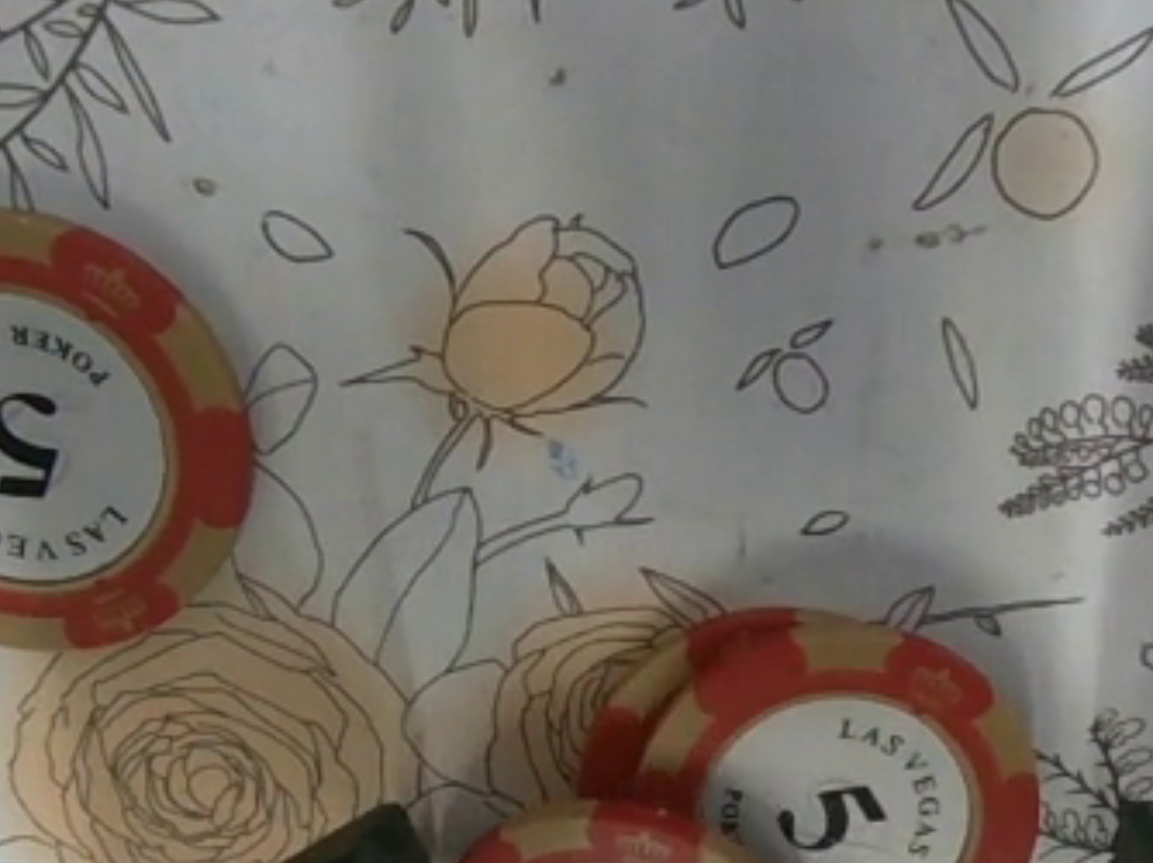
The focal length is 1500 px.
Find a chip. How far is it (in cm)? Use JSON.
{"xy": [15, 405], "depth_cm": 13.0}
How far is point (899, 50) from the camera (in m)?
0.125
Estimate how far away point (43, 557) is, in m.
0.135
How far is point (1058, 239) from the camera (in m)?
0.131
